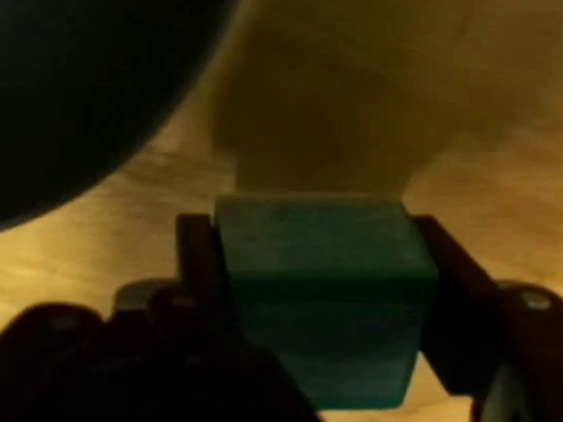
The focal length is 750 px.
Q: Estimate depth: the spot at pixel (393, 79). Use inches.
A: Roughly 7.5 inches.
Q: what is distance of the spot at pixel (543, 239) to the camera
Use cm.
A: It's roughly 21.3 centimeters from the lens.
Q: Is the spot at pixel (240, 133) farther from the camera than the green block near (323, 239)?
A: Yes.
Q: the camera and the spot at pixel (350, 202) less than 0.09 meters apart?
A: No.
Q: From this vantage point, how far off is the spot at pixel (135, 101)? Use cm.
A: The camera is 14.1 centimeters from the spot at pixel (135, 101).
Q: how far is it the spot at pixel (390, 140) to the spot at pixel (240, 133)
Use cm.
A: They're about 3.8 centimeters apart.
